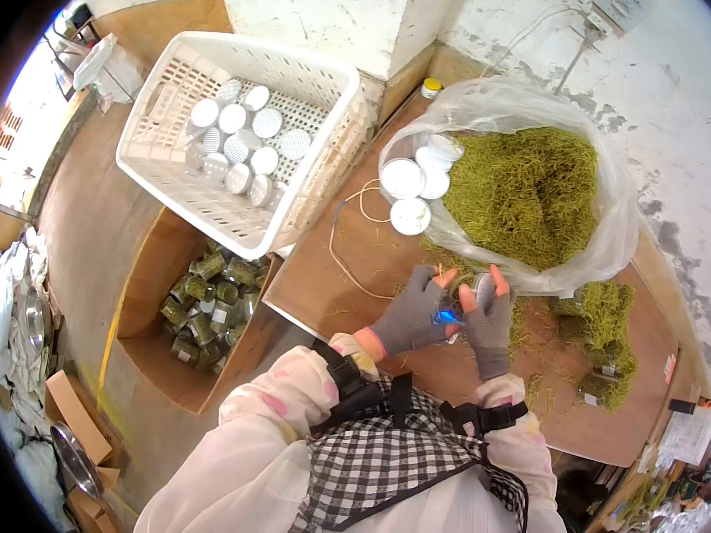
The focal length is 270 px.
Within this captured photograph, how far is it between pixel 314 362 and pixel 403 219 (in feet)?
1.158

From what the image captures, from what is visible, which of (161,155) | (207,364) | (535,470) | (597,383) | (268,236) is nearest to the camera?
(535,470)

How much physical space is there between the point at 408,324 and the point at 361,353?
78mm

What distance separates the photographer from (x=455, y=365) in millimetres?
552

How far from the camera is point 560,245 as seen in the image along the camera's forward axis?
57.7cm

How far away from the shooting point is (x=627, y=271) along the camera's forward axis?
645mm

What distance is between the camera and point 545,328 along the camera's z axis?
570mm

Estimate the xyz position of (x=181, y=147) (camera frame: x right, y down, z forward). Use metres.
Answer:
(-0.564, -0.374, 0.681)

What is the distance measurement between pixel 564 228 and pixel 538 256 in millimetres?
107

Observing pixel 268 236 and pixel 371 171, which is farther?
pixel 371 171

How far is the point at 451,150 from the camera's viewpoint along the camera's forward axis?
54.6 cm

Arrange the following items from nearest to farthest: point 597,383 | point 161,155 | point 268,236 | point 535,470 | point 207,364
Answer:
point 535,470 → point 268,236 → point 597,383 → point 161,155 → point 207,364

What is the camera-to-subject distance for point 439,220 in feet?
1.847

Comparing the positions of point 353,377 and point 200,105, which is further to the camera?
point 200,105

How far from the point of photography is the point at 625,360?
1.405 ft

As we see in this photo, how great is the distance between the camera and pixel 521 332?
56.2cm

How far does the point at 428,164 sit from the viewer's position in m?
0.548

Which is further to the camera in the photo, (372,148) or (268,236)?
(372,148)

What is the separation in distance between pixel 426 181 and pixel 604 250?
1.631ft

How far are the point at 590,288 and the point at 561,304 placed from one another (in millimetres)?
97

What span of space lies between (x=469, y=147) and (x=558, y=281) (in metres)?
0.379

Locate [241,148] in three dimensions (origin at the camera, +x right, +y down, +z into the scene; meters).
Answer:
(-0.321, -0.323, 0.657)

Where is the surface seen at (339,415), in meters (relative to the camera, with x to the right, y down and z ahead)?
(-0.028, 0.211, 0.346)
